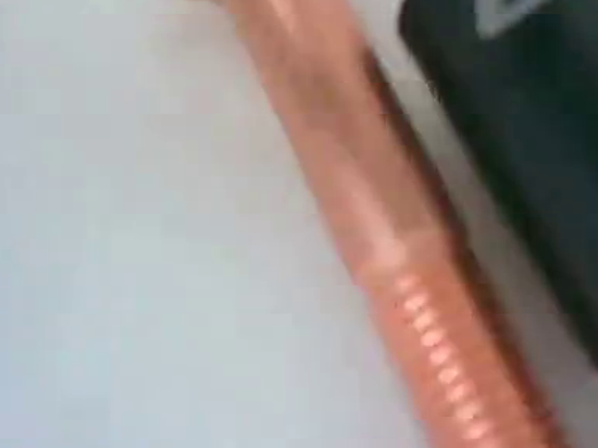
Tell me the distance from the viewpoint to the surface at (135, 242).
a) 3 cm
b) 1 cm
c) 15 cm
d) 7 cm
c)
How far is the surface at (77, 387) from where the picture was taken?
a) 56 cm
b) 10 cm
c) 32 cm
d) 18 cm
d)
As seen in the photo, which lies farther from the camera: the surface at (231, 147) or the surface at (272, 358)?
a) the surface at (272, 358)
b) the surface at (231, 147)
a)
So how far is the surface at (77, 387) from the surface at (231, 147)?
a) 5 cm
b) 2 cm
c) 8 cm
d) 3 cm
c)
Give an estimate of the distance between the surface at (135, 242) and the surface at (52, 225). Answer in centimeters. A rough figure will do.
2 cm
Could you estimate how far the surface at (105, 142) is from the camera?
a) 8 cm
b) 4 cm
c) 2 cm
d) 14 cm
d)
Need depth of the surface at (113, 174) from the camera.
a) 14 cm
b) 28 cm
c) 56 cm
a)
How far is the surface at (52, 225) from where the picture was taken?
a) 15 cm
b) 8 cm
a)
